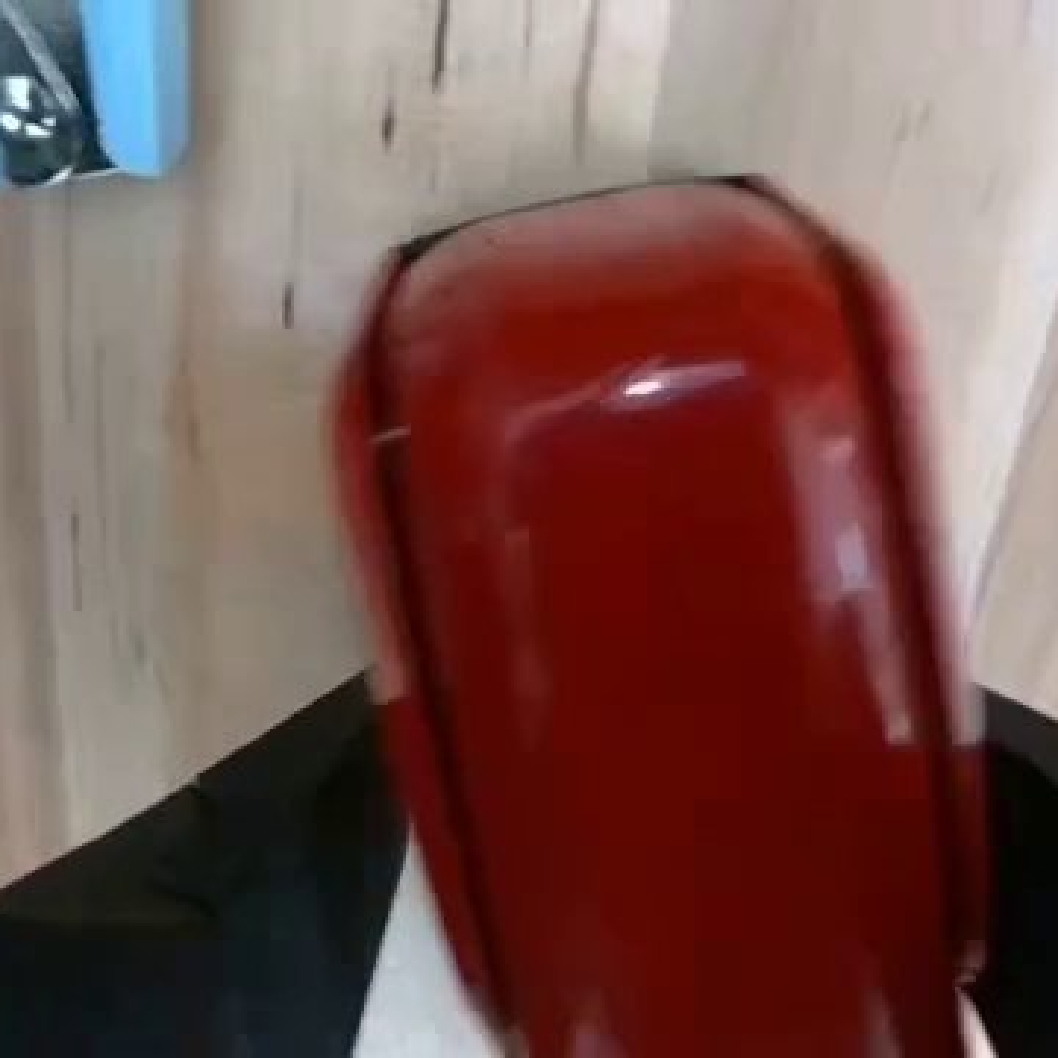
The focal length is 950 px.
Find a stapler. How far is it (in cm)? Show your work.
Position in the image: (639, 530)
Edges: (380, 701), (946, 591)
Size in the image = √((946 − 380)² + (701 − 591)²) = 577 px
True size ≈ 4.5 cm
Depth = focal length × true size / size in the image = 950 × 4.5 / 577 = 7.4 cm
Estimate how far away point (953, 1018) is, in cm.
7.7
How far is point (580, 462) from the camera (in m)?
0.066
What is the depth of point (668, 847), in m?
0.072
